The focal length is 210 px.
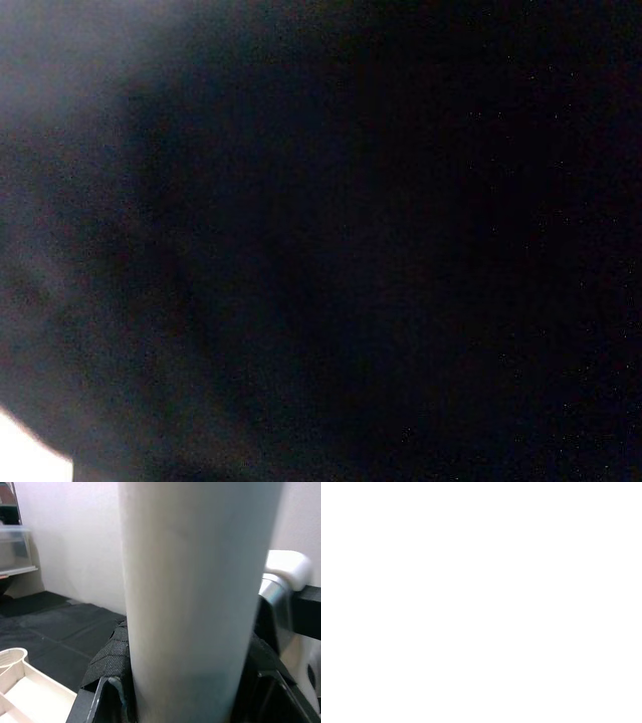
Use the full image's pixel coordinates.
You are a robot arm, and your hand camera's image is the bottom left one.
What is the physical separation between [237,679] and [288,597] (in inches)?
2.12

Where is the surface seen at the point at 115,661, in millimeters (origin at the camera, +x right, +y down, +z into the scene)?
(-14, 19, 65)

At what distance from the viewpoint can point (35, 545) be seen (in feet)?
2.594

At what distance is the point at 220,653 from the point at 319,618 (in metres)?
0.064

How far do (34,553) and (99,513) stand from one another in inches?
14.10

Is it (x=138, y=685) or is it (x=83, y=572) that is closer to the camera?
(x=138, y=685)

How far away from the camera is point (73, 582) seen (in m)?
0.782

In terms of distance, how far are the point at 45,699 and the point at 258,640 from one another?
0.348 metres

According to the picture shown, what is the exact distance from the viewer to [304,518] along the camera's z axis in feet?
1.287

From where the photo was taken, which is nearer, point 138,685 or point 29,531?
point 138,685

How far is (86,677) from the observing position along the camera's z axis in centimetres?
6.2

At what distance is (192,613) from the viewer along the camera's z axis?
5.4 centimetres

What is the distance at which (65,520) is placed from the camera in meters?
0.709

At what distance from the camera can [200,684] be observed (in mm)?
56

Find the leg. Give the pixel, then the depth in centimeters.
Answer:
[195, 597], 5.3 centimeters

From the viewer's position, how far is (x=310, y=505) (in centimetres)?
38.4

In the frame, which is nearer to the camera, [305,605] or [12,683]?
[305,605]

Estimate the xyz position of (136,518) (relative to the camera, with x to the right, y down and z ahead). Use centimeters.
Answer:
(-0.6, -2.0, 5.0)
